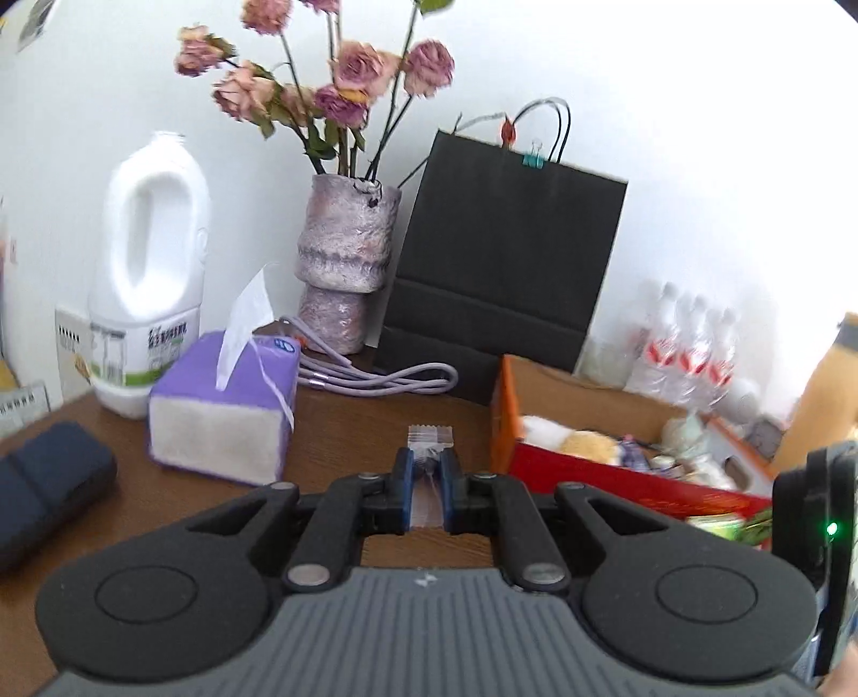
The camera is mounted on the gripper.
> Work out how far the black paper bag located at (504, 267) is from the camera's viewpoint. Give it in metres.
0.475 m
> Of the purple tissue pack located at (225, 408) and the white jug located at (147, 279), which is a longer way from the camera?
the white jug
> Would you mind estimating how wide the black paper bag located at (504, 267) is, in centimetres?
25.2 cm
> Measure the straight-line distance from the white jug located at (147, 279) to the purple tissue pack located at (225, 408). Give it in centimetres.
15.4 cm
